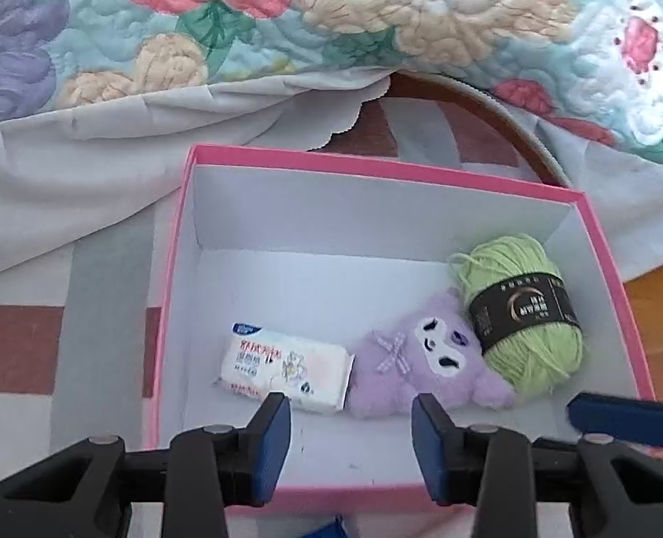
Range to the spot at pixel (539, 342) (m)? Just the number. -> 0.321
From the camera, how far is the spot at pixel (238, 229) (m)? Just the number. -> 0.375
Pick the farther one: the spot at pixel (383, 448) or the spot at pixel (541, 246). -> spot at pixel (541, 246)
